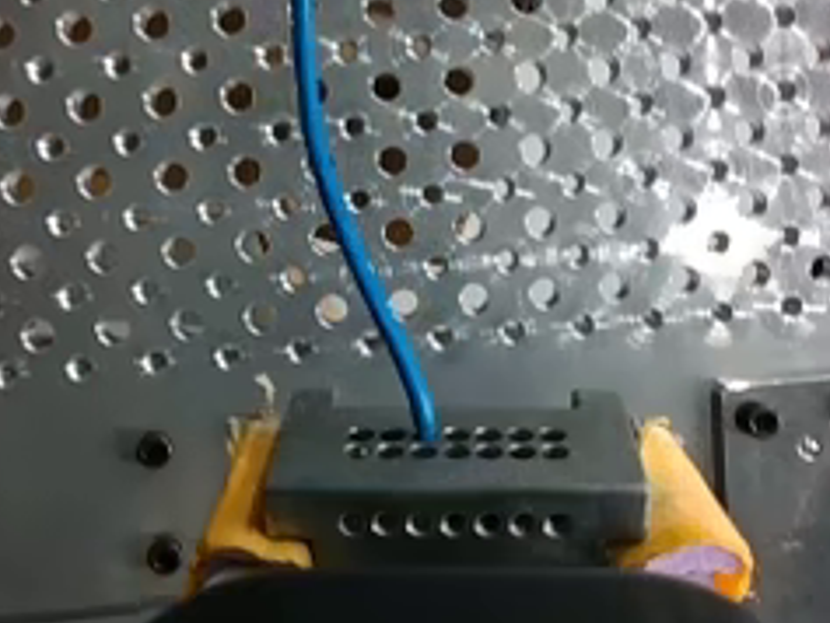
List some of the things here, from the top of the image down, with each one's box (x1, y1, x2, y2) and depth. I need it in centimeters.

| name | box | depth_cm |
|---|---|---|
| gray metal block | [263, 392, 648, 567] | 11.1 |
| black screw | [735, 402, 781, 438] | 29.5 |
| black screw | [133, 430, 175, 469] | 29.4 |
| black screw | [147, 536, 182, 574] | 29.8 |

